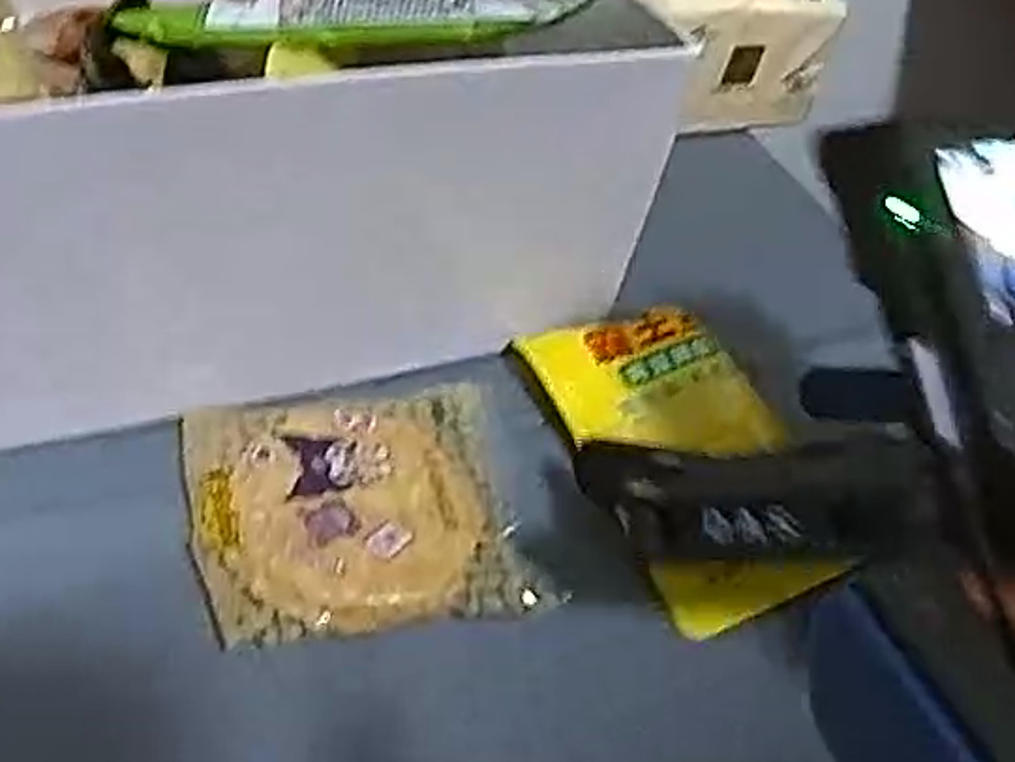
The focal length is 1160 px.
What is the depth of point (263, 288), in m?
0.33
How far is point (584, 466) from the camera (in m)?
0.32
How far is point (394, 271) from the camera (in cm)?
34.9
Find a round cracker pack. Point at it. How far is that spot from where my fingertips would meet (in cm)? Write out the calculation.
Where the fingertips would meet: at (340, 551), depth ≈ 13.1 cm
Round cracker pack: at (348, 511), depth ≈ 31.4 cm
Ahead = object depth - fingertip depth = 31.4 - 13.1 = 18.3 cm
Right of the fingertips ≈ 0.2 cm
Down from the fingertips ≈ 3.7 cm
Straight-line distance = √(ahead² + right² + down²) = √(18.3² + 0.2² + 3.7²) = 18.7 cm
